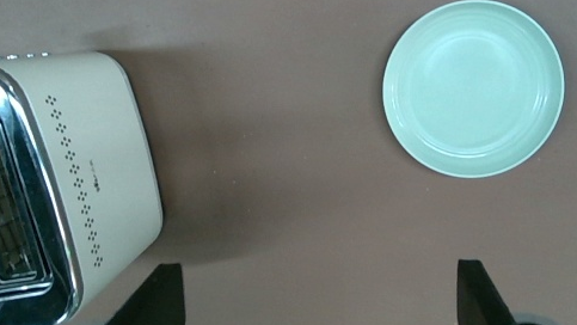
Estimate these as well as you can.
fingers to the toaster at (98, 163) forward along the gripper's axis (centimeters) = 29
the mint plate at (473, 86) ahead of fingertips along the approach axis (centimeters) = 37
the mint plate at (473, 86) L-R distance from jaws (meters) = 0.15 right
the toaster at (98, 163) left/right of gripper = left
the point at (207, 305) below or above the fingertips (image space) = below
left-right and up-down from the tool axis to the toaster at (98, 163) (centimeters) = 24 left, 3 down
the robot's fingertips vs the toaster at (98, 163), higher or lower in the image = lower
